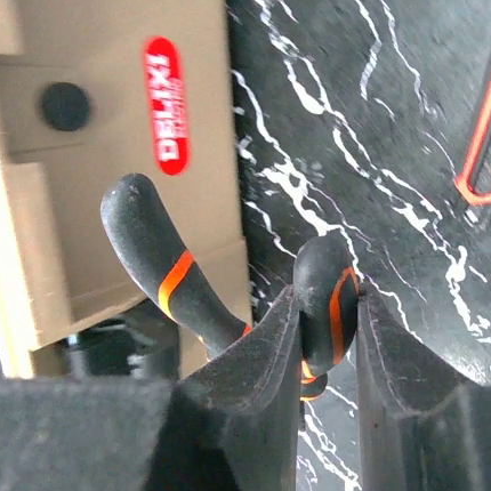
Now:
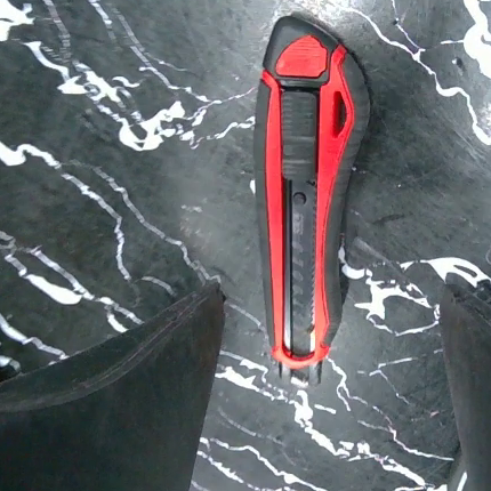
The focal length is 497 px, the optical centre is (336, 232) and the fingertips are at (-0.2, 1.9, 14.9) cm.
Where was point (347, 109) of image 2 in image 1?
out of view
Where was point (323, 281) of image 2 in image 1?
out of view
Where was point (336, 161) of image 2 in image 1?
out of view
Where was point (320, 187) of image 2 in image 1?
out of view
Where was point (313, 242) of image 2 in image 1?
out of view
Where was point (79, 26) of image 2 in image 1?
out of view
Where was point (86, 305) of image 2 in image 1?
[324, 117]
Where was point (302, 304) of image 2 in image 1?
out of view
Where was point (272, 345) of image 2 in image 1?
[458, 177]
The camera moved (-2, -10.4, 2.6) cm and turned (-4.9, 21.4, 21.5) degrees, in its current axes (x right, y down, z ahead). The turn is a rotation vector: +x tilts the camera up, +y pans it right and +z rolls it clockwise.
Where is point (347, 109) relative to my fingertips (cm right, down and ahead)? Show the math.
Match in image 1: out of view, so can't triangulate
Estimated depth ≈ 17.1 cm
Right of the camera = (x − centre x) × depth / focal length = (347 − 336) × 17.1 / 497 = 0.4 cm
Down from the camera = (y − centre y) × depth / focal length = (109 − 232) × 17.1 / 497 = -4.2 cm
Offset = (right, down, depth) − fingertips = (0.4, -4.2, 17.1) − (-0.2, 1.9, 14.9) = (0.6, -6.1, 2.2) cm
Is that point where the fingertips would close? no
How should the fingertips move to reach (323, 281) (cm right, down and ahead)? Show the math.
Match in image 1: out of view, so can't triangulate
Estimated depth ≈ 20.4 cm
Right of the camera = (x − centre x) × depth / focal length = (323 − 336) × 20.4 / 497 = -0.5 cm
Down from the camera = (y − centre y) × depth / focal length = (281 − 232) × 20.4 / 497 = 2.0 cm
Offset = (right, down, depth) − fingertips = (-0.5, 2.0, 20.4) − (-0.2, 1.9, 14.9) = (-0.3, 0.1, 5.5) cm
Is that point where the fingertips would close? no
